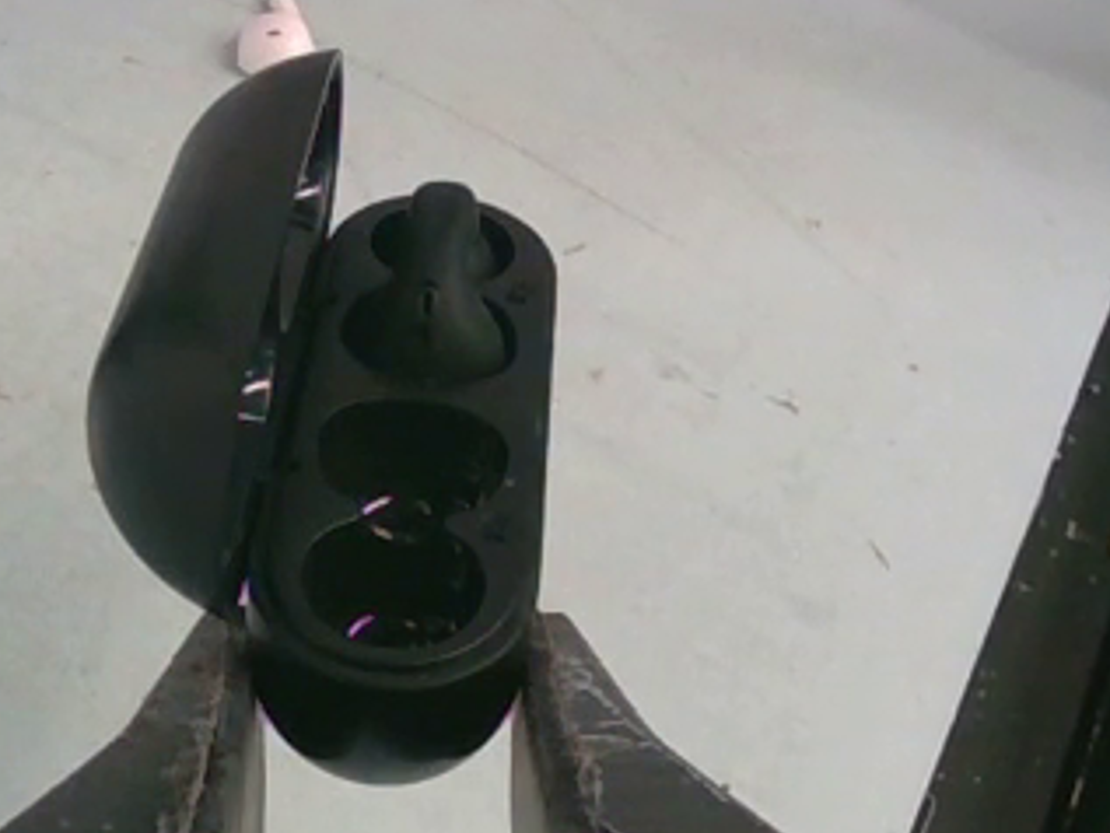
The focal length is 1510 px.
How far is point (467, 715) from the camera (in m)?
0.12
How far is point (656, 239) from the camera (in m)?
0.35
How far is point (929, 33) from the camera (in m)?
0.41
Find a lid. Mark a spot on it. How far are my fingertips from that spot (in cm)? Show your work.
Where the fingertips would meet: pixel (406, 641), depth ≈ 14.9 cm
Lid: pixel (239, 222), depth ≈ 12.7 cm
Ahead = object depth − fingertip depth = 12.7 − 14.9 = -2.2 cm
Right of the fingertips ≈ -1.4 cm
Down from the fingertips ≈ -3.8 cm
Distance = √(ahead² + right² + down²) = √((-2.2)² + (-1.4)² + (-3.8)²) = 4.6 cm
